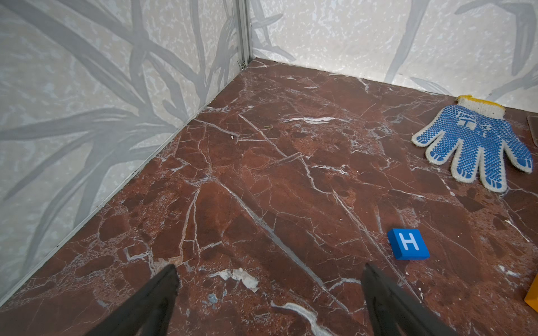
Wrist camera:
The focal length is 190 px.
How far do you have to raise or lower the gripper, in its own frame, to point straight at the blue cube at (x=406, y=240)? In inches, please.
Down by 3.1 inches.

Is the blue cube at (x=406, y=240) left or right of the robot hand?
Right.

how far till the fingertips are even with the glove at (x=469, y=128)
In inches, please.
10.2 inches.

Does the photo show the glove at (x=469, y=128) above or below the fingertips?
Above.

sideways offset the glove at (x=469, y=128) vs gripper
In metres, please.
Right by 0.359 metres.

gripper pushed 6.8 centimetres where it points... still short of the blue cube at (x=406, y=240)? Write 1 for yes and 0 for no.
1

